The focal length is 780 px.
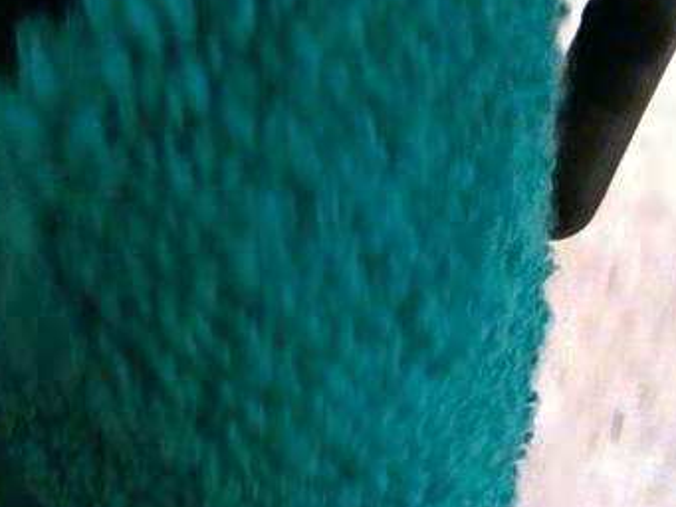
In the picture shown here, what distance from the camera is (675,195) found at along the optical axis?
538mm

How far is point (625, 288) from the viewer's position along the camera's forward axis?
1.691 ft

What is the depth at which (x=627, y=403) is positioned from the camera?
49.2 centimetres

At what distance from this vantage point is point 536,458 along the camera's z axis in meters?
0.480

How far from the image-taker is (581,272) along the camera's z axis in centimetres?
51.8

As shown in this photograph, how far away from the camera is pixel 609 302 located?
51.2 cm

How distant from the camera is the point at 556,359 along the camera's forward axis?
499 millimetres

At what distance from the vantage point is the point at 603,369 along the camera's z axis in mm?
498

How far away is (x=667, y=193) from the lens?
53.8cm
